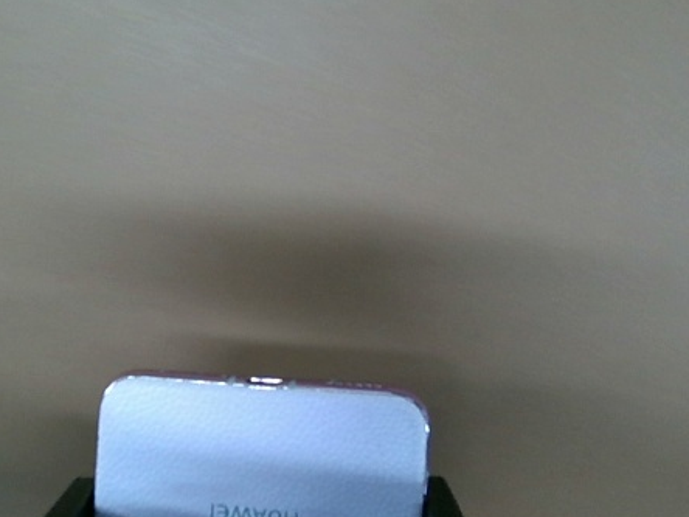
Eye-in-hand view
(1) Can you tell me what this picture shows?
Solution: A pale phone with a textured back and Huawei lettering sits between two dark gripper fingers in front of a plain greyish-brown surface.
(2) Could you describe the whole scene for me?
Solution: A pale, textured Huawei phone sits at the bottom of the view, with the dark tips of a gripper on either side of it. Behind it is a plain greyish-brown surface with soft, blurry shadows across it. Nothing else stands out in the scene.
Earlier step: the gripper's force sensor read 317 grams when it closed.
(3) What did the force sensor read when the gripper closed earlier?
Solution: 317 grams
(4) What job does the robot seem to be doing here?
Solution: Gripping or handling a phone
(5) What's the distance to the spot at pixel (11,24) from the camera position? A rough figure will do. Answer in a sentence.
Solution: Its depth is about 18 cm.
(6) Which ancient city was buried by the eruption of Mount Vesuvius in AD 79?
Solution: Pompeii was buried by the eruption of Mount Vesuvius in AD 79.
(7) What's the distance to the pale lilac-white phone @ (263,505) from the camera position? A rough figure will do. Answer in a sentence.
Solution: It's roughly 13 cm from the lens.
